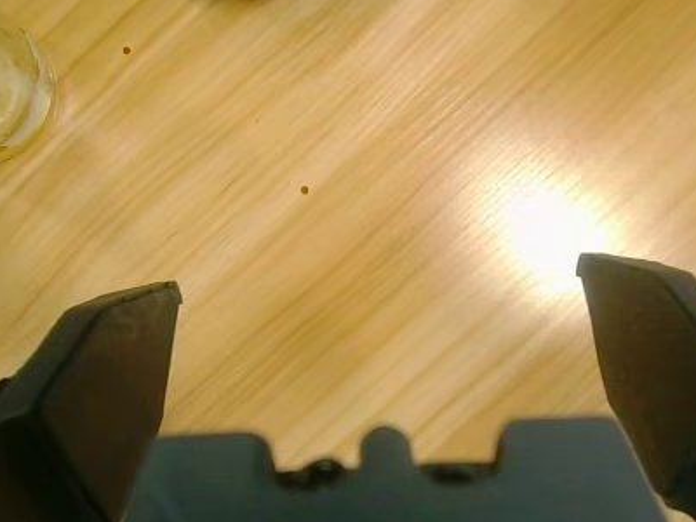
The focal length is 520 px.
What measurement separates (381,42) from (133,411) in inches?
8.04

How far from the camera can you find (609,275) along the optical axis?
0.337ft

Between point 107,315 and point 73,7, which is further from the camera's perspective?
point 73,7

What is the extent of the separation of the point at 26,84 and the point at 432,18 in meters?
0.174

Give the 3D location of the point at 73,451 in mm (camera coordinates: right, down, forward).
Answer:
(-41, 29, 77)

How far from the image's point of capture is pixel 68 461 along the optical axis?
0.252 feet

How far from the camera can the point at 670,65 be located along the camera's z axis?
0.811 feet

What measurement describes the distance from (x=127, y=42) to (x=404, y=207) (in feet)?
0.468

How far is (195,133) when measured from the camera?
24.2cm

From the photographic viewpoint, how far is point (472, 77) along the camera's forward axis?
9.66 inches

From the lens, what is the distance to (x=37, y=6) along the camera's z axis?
0.797ft

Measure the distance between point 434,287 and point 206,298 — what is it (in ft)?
0.348

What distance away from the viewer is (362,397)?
0.787 ft

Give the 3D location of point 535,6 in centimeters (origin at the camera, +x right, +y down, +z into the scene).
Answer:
(8.7, -11.7, 24.7)

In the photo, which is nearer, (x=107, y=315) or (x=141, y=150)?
(x=107, y=315)

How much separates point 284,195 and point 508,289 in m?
0.114

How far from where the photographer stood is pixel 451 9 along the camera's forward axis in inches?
9.69

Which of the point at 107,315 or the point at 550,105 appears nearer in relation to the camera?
the point at 107,315

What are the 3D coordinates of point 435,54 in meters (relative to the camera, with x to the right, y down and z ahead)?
(0.041, -0.094, 0.245)

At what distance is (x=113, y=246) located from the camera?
0.240 m
